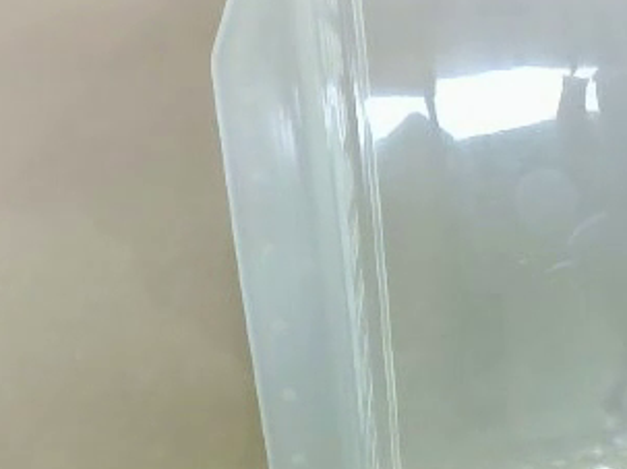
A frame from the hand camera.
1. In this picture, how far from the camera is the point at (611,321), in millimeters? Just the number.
176
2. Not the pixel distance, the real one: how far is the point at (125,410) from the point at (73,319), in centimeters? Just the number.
3.2
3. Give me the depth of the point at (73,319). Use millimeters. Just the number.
211
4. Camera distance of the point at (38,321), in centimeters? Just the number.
21.3
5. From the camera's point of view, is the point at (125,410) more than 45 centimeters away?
Nope.
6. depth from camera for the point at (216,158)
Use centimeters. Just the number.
19.5
